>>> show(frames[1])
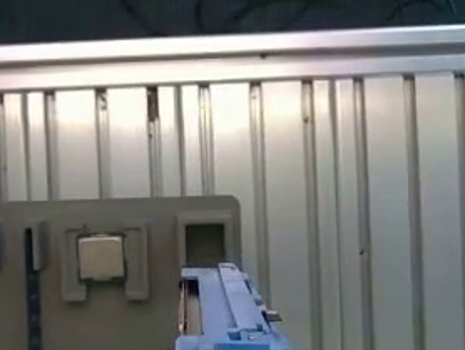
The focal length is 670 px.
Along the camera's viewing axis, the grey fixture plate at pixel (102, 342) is 19.7in out.
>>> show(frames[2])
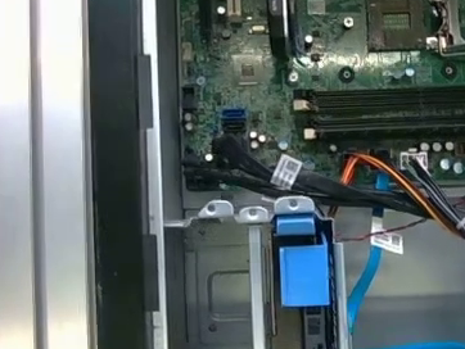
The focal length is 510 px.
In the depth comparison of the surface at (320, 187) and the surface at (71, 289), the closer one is the surface at (320, 187).
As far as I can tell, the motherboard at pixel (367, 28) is 14.3in from the camera.
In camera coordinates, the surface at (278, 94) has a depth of 14.5in.
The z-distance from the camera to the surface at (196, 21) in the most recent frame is 14.9in.
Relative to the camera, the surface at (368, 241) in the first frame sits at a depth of 20.6in.
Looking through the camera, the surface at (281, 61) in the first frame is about 20.6in away.
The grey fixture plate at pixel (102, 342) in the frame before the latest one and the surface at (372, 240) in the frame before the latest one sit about 8.7in from each other.
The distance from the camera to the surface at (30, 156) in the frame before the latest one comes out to 20.0in.
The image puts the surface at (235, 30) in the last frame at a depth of 14.7in.
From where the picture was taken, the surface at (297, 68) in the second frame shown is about 14.5in away.
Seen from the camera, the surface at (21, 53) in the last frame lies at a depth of 16.2in.
